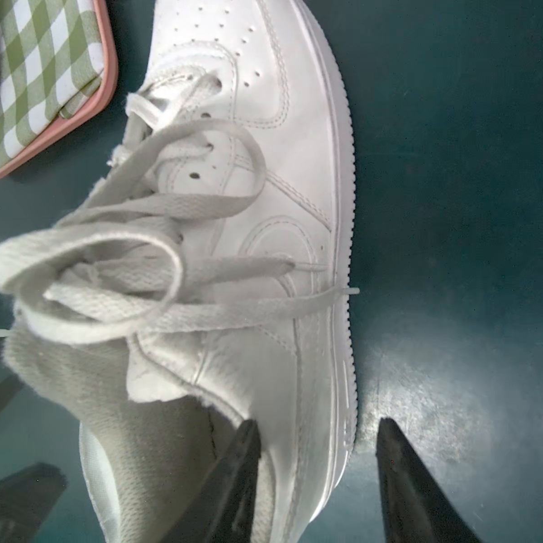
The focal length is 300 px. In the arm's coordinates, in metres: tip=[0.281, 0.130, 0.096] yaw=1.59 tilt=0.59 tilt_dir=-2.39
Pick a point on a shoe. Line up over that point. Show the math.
Shoe: pixel (131, 304)
Going straight down, the gripper lands at: (369, 357)
Error right in the image ≈ -0.049 m
Error up in the image ≈ 0.040 m
Image right, in the arm's axes = (cos(yaw), sin(yaw)) = (cos(1.59), sin(1.59)) = (-0.019, 1.000)
Image up, in the arm's axes = (-sin(yaw), cos(yaw)) = (-1.000, -0.019)
Move = error right * image right + error up * image up = -0.049 * (-0.019, 1.000) + 0.040 * (-1.000, -0.019) = (-0.039, -0.050) m
Goal = tip + move = (0.281, 0.130) + (-0.039, -0.050) = (0.242, 0.080) m
Distance to move = sqrt((-0.039)^2 + (-0.050)^2) = 0.063 m
Lined up to begin with (within 0.02 m)? 0.063 >= 0.02, so no
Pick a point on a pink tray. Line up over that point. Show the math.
Pink tray: pixel (62, 127)
Going straight down, the gripper lands at: (369, 357)
Error right in the image ≈ -0.249 m
Error up in the image ≈ 0.151 m
Image right, in the arm's axes = (cos(yaw), sin(yaw)) = (cos(1.59), sin(1.59)) = (-0.019, 1.000)
Image up, in the arm's axes = (-sin(yaw), cos(yaw)) = (-1.000, -0.019)
Move = error right * image right + error up * image up = -0.249 * (-0.019, 1.000) + 0.151 * (-1.000, -0.019) = (-0.146, -0.252) m
Goal = tip + move = (0.281, 0.130) + (-0.146, -0.252) = (0.135, -0.122) m
Distance to move = sqrt((-0.146)^2 + (-0.252)^2) = 0.291 m
Lined up to begin with (within 0.02 m)? 0.291 >= 0.02, so no
